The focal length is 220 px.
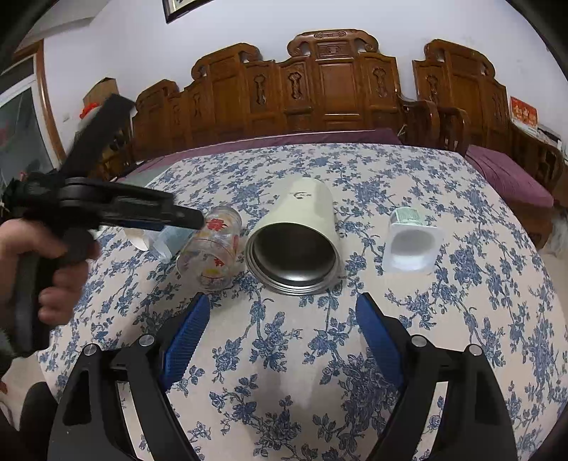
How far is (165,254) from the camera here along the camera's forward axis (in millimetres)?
300

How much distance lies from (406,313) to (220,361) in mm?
188

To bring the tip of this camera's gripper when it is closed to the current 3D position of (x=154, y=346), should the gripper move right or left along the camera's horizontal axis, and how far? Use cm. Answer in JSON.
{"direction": "left", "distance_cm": 5.2}

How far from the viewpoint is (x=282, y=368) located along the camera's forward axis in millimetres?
169

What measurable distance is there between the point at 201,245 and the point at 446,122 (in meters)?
0.906

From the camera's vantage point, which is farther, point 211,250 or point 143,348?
point 211,250

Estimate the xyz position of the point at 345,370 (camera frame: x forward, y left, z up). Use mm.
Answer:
(158, -53, -113)

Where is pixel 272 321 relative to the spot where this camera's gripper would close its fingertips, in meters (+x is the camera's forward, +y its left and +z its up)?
(0.079, 0.011, -0.046)

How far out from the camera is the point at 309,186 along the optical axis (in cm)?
25.4

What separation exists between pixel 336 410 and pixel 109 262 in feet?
1.454

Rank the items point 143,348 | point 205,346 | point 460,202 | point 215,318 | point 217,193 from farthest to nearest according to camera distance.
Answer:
point 217,193 > point 460,202 > point 215,318 > point 205,346 > point 143,348

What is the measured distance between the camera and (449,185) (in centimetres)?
34.2

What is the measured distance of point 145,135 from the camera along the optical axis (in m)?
1.479

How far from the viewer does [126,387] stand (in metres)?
0.153

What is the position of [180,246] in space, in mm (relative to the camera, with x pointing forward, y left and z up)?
(308, 156, -12)

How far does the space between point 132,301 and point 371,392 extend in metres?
0.314

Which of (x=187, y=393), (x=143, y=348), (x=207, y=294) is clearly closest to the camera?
(x=143, y=348)

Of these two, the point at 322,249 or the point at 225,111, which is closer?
the point at 322,249

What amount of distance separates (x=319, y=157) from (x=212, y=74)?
1.228 meters

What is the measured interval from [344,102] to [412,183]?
922mm

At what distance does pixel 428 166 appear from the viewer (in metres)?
0.415

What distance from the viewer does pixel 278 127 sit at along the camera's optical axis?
1.189 metres

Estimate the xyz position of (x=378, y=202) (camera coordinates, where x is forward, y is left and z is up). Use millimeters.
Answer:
(331, -157, 60)

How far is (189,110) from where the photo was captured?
1.284 m

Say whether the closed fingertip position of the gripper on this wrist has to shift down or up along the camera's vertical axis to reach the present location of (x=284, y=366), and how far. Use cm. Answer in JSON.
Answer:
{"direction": "down", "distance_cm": 7.6}

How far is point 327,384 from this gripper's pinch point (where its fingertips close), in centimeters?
9.5

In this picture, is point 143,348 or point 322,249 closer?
point 143,348
